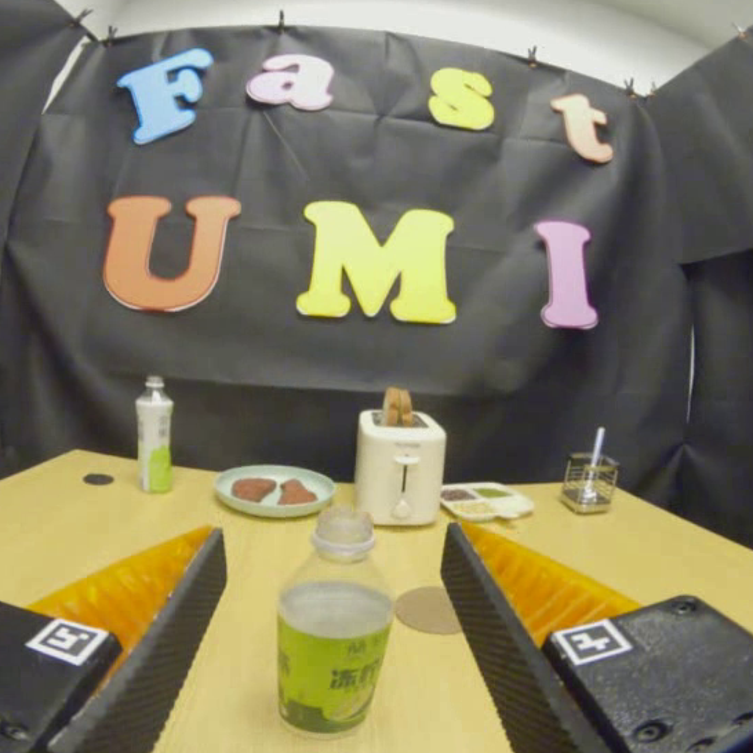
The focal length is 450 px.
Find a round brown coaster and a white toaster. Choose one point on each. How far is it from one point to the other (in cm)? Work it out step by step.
Round brown coaster: at (428, 610), depth ≈ 36.8 cm
White toaster: at (400, 466), depth ≈ 61.1 cm
Gap in the image plane ≈ 11.1 cm
Depth gap = 61.1 − 36.8 = 24.3 cm
Straight-line distance = √(gap in the image plane² + depth gap²) = √(11.1² + 24.3²) = 26.7 cm
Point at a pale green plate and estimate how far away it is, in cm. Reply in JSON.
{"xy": [275, 490], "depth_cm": 72.5}
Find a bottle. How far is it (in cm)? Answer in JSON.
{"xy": [335, 622], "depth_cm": 16.5}
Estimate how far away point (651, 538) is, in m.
0.494
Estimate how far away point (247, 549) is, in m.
0.494
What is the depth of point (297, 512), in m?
0.625
